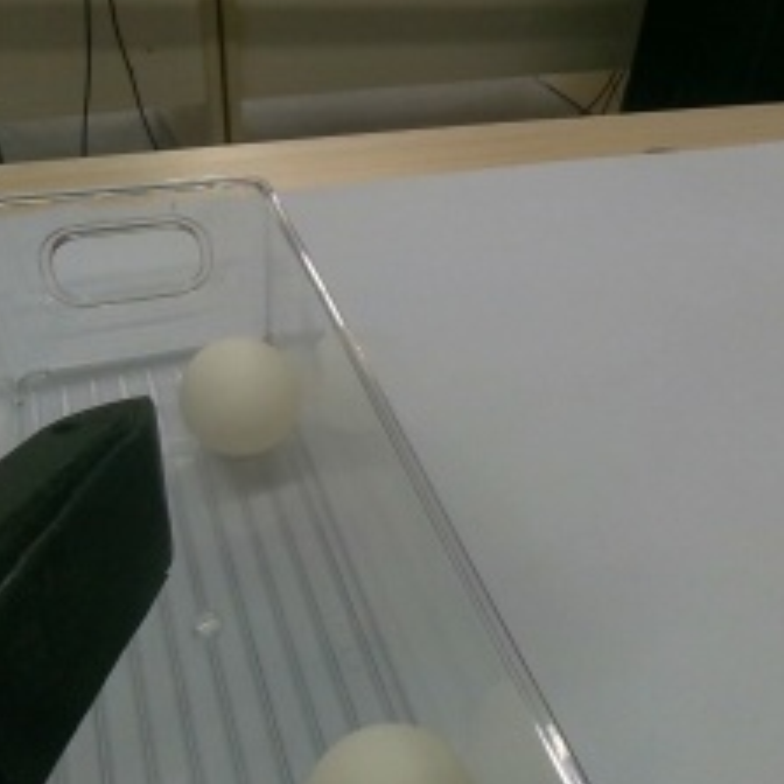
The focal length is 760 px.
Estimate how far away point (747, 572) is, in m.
0.26
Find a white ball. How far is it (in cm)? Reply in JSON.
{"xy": [236, 393], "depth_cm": 24.0}
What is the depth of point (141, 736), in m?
0.20
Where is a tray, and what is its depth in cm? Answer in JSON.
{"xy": [323, 631], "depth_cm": 22.2}
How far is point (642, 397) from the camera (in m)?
0.32
